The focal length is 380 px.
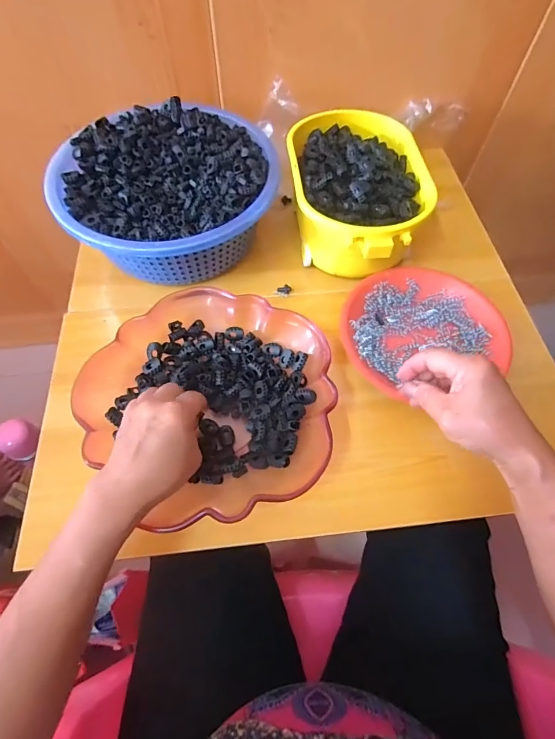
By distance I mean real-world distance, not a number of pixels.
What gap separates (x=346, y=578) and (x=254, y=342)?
0.364m

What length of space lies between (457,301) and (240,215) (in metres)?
0.287

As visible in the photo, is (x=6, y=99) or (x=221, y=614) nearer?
(x=221, y=614)

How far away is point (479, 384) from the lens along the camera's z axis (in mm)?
293

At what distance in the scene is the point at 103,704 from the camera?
350mm

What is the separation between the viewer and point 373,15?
0.576 metres

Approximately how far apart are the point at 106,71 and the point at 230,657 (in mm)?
781

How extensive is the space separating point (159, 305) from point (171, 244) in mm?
69

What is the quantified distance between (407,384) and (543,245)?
1.153m

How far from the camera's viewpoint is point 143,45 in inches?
19.58

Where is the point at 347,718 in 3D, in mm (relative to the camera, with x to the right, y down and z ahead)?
(58, 291, 319)

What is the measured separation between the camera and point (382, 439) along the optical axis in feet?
1.398

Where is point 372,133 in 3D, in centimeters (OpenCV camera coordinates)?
(13.2, -33.0, 53.4)

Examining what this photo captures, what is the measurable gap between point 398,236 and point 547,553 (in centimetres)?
33.3

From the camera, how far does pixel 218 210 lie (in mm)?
444

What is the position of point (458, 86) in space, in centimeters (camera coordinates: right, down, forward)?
(28.4, -44.6, 60.1)

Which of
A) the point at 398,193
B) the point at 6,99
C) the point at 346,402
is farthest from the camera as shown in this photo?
the point at 6,99

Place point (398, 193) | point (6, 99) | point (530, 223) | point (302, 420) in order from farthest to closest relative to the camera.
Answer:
point (530, 223)
point (6, 99)
point (398, 193)
point (302, 420)

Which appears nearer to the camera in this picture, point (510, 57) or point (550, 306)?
point (510, 57)

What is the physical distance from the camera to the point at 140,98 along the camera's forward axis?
559mm

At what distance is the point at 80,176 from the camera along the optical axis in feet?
1.570

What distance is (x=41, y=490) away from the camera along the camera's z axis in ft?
1.264

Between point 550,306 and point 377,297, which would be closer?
point 377,297
